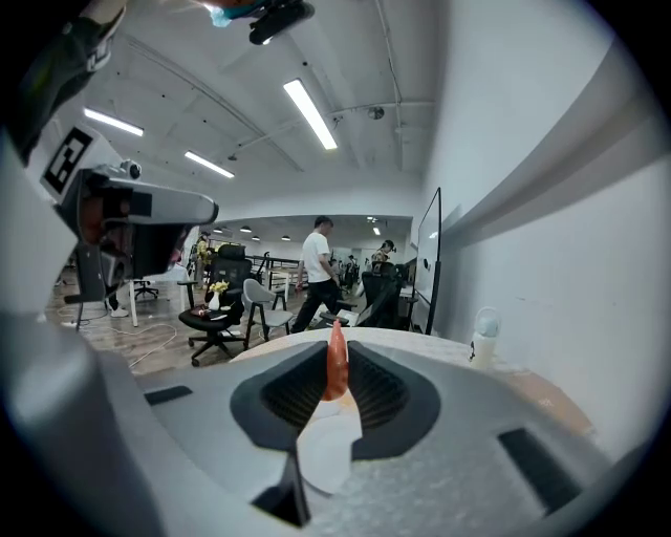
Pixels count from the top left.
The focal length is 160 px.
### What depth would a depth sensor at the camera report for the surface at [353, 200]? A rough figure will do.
Its depth is about 11 ft.

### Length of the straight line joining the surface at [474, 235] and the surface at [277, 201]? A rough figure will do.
Just about 15 ft.

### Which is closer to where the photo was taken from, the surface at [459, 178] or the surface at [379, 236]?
The surface at [459, 178] is closest.

